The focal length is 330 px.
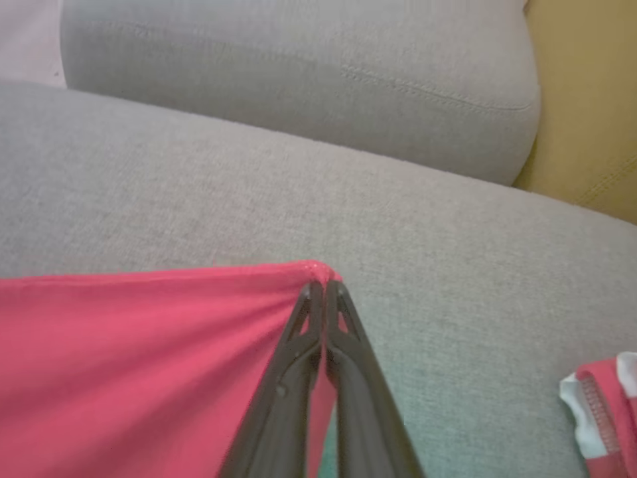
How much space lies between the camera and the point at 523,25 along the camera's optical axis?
418 mm

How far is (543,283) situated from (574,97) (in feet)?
0.974

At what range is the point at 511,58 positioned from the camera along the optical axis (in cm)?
36.7

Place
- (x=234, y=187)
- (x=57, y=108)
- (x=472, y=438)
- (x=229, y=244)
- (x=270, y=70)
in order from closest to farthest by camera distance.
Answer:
(x=472, y=438)
(x=229, y=244)
(x=234, y=187)
(x=57, y=108)
(x=270, y=70)

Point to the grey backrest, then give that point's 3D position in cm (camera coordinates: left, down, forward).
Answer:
(292,72), at (2.5, -16.3, 33.3)

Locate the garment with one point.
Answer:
[93,359]

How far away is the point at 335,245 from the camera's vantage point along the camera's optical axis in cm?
17.2

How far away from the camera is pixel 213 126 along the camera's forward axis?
0.741 ft

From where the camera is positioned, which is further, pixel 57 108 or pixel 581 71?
pixel 581 71

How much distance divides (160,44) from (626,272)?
0.434 metres

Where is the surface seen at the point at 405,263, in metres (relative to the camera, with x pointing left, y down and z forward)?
(-0.046, 0.013, 0.173)

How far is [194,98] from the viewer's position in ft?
1.159

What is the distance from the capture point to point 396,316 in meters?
0.154

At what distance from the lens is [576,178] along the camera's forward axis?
343 millimetres

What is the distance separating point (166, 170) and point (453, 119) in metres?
0.287

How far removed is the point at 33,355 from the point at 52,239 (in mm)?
59

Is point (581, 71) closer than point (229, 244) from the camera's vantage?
No

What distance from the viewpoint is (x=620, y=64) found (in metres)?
0.309

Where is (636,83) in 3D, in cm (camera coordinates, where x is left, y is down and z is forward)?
(-28.6, -14.0, 28.9)
